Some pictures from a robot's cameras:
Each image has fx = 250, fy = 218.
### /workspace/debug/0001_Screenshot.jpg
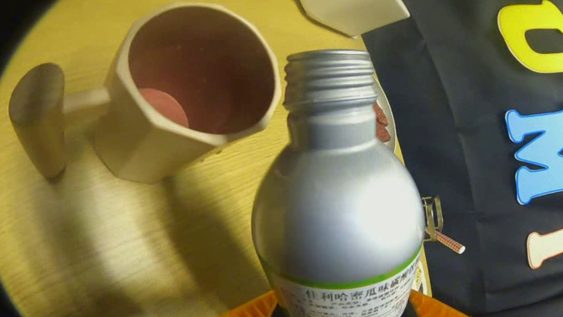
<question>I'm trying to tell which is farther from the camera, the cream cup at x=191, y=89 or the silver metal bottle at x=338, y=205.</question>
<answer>cream cup</answer>
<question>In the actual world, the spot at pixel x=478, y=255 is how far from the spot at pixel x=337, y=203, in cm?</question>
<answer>87.0</answer>
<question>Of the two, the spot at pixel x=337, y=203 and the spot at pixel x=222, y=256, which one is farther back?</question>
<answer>spot at pixel x=222, y=256</answer>
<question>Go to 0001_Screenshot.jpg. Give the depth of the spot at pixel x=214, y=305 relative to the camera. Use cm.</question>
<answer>18.0</answer>
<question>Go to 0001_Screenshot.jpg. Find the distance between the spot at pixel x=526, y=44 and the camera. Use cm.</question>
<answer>39.5</answer>
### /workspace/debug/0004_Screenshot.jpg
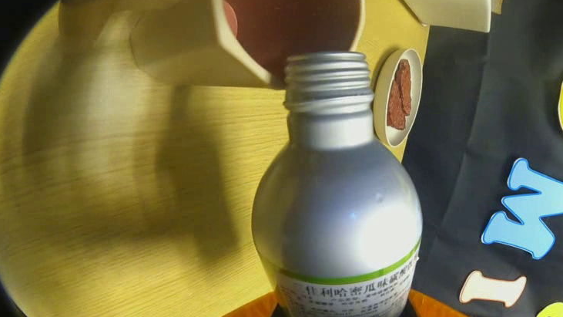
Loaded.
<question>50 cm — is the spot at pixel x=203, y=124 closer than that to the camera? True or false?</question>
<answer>true</answer>
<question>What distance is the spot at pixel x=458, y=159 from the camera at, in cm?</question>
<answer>60.2</answer>
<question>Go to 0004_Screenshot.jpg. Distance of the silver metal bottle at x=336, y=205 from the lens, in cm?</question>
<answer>6.9</answer>
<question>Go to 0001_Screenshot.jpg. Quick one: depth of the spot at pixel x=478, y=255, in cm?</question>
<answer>58.0</answer>
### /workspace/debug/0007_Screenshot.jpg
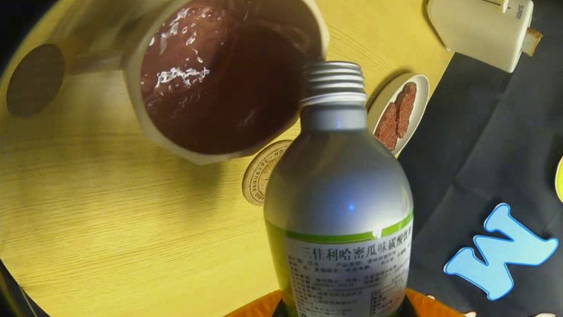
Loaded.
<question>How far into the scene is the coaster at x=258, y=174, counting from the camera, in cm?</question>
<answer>31.3</answer>
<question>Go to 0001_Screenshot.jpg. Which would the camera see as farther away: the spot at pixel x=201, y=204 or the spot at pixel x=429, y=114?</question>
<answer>spot at pixel x=429, y=114</answer>
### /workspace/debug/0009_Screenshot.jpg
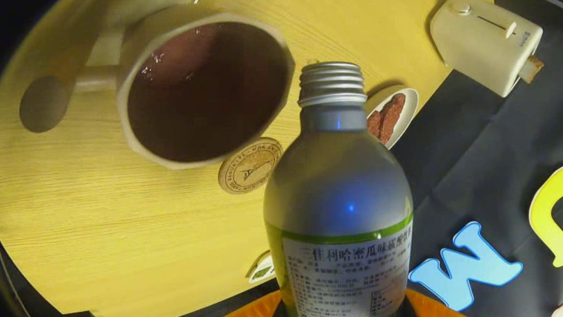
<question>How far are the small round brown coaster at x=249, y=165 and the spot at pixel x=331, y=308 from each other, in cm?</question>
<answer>28.3</answer>
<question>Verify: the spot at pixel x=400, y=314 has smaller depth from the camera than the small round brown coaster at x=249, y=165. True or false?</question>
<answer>true</answer>
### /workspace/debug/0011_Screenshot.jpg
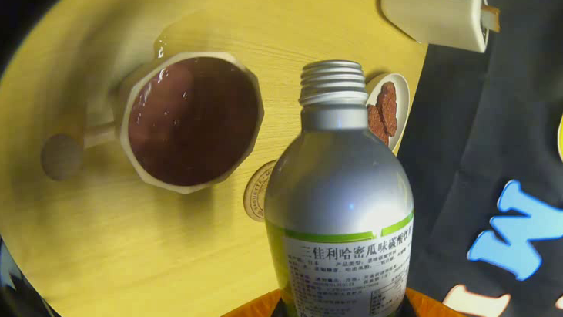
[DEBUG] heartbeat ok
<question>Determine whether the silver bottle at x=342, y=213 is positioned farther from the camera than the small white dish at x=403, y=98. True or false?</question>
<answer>false</answer>
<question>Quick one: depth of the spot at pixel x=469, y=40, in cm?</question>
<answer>31.9</answer>
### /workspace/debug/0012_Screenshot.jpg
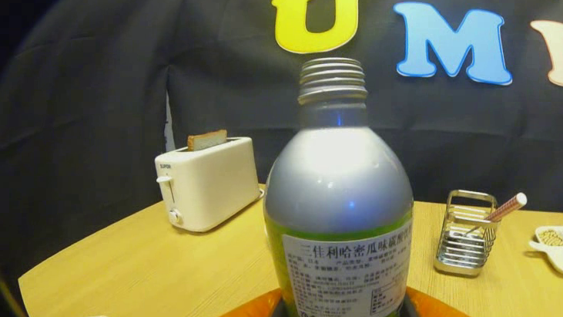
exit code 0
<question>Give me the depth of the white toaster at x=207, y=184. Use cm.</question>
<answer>46.5</answer>
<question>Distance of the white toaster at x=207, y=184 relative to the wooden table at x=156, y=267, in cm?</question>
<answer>19.8</answer>
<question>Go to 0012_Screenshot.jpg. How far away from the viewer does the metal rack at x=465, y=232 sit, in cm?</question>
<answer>24.1</answer>
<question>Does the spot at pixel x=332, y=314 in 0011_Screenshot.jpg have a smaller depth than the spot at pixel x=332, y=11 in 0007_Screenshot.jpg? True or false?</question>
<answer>true</answer>
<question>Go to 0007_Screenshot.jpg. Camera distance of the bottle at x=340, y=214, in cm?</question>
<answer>7.6</answer>
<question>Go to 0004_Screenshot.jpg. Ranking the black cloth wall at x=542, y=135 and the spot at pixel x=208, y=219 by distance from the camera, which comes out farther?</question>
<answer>black cloth wall at x=542, y=135</answer>
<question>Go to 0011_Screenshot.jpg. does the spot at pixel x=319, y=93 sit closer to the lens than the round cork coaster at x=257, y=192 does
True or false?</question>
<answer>true</answer>
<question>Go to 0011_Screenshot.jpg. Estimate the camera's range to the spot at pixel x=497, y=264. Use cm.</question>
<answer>50.8</answer>
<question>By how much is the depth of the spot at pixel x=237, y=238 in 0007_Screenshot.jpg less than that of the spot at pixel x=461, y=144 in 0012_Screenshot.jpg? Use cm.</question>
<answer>15.6</answer>
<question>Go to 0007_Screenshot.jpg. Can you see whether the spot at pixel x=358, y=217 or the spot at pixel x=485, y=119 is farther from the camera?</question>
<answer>spot at pixel x=485, y=119</answer>
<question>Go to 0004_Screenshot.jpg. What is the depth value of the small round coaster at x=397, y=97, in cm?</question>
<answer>43.3</answer>
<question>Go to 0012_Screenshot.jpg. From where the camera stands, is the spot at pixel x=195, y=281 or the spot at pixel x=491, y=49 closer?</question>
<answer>spot at pixel x=195, y=281</answer>
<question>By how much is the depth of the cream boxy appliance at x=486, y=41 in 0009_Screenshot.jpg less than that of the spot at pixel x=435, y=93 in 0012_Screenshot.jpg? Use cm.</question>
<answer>29.9</answer>
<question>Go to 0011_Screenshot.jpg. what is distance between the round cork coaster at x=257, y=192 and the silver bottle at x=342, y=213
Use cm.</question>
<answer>27.4</answer>
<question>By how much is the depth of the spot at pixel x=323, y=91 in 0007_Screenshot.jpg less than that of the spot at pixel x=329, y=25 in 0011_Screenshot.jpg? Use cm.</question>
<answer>23.2</answer>
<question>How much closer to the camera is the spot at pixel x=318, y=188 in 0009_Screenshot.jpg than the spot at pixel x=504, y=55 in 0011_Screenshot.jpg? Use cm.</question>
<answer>36.7</answer>
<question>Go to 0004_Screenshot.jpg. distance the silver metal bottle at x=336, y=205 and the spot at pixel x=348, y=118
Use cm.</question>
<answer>3.0</answer>
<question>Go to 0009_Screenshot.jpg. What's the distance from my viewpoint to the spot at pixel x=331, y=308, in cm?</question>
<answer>8.2</answer>
